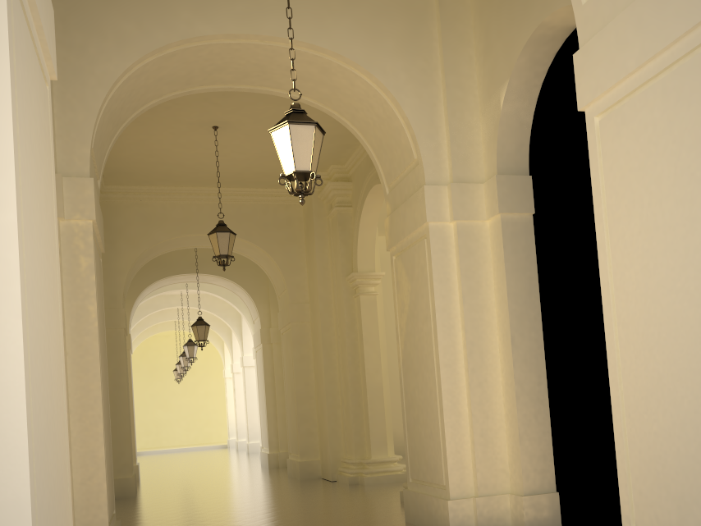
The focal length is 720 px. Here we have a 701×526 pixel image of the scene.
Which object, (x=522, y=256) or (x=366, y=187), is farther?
(x=366, y=187)

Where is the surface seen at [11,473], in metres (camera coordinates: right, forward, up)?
(-1.29, 2.67, -0.79)

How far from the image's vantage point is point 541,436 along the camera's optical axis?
773 cm

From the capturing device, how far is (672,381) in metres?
4.41

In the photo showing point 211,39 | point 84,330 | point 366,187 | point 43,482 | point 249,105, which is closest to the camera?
point 43,482

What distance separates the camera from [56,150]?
24.4ft

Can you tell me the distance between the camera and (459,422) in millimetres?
7936

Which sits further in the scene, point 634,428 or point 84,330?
point 84,330

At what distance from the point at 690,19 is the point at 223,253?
364 inches

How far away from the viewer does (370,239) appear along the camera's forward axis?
48.3 ft

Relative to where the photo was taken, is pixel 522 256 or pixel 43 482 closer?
pixel 43 482

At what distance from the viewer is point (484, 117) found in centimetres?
857

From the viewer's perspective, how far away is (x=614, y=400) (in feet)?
16.3

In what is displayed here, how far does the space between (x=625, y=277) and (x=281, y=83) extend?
570 centimetres

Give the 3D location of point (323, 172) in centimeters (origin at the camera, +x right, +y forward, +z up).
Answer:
(-58, 1579, 189)

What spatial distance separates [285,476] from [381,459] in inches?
156

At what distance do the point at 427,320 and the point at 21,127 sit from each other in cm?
581

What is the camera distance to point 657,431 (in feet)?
14.9

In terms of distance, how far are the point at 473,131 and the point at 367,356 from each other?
268 inches

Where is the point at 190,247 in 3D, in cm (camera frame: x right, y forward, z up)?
(-379, 1743, 35)

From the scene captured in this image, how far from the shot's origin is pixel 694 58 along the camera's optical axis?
14.3 ft

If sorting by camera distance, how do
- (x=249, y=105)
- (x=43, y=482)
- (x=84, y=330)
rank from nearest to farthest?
(x=43, y=482) < (x=84, y=330) < (x=249, y=105)

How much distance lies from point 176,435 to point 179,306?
557 inches
